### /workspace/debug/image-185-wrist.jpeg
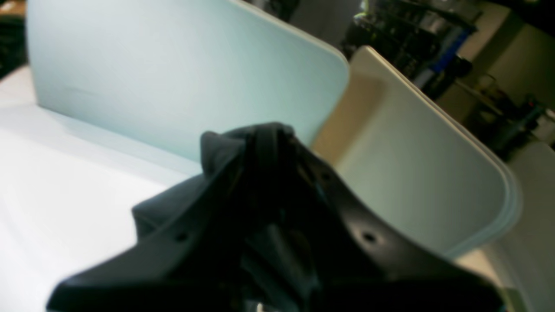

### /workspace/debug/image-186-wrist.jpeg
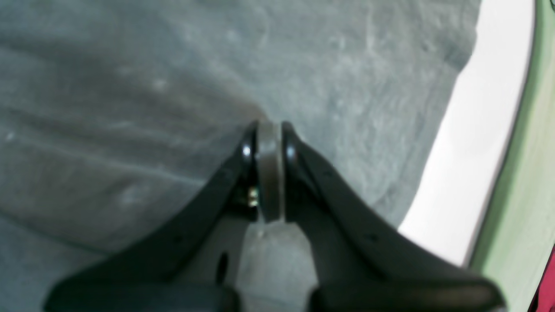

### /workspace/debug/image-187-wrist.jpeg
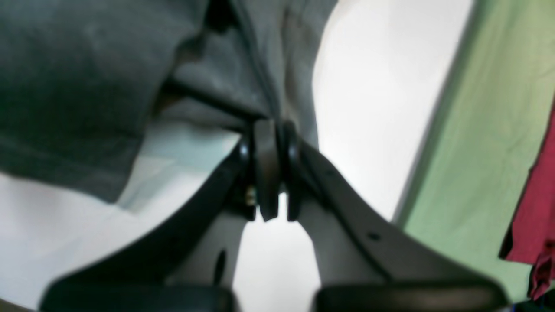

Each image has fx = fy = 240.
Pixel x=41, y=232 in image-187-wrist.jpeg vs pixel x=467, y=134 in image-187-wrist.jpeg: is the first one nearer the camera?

Yes

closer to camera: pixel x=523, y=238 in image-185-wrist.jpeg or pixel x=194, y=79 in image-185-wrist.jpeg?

Pixel x=194, y=79 in image-185-wrist.jpeg

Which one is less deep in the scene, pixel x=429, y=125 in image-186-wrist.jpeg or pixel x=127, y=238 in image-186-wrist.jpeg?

Pixel x=127, y=238 in image-186-wrist.jpeg

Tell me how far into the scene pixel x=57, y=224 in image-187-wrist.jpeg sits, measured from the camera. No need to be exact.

0.13 m

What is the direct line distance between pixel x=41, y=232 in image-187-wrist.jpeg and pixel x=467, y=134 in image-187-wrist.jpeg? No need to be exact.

0.35 m

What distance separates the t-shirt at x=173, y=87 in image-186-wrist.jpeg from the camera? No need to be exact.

0.11 m

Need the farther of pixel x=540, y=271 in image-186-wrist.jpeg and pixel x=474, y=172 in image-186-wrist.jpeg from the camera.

Pixel x=540, y=271 in image-186-wrist.jpeg

